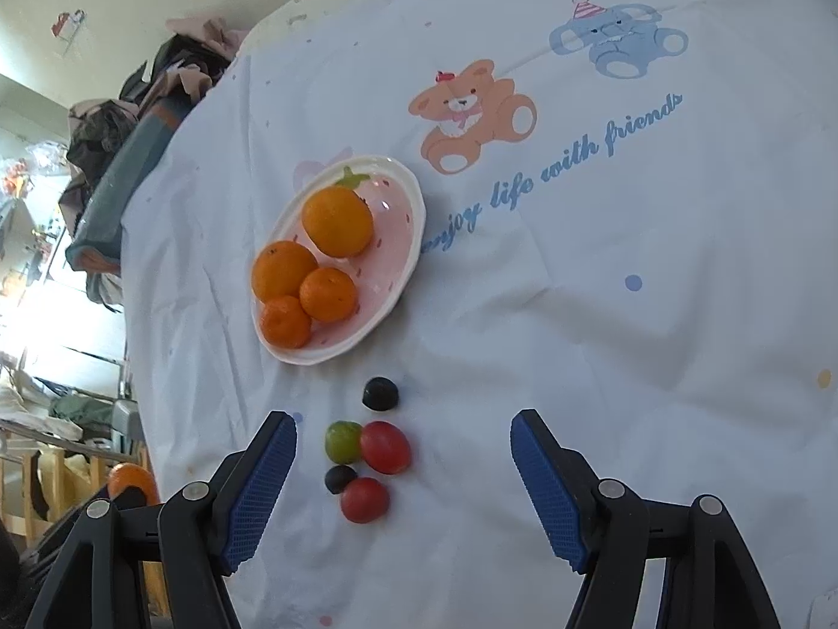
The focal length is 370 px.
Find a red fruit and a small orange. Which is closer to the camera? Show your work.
Red fruit: pixel (386, 451), depth ≈ 22.4 cm
Small orange: pixel (335, 217), depth ≈ 28.3 cm
Depths: 22.4 < 28.3
Answer: red fruit
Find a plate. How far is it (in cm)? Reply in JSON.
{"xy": [382, 269], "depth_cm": 30.0}
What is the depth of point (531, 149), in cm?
23.7
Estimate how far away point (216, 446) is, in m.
0.327
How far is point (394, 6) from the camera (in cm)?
42.8
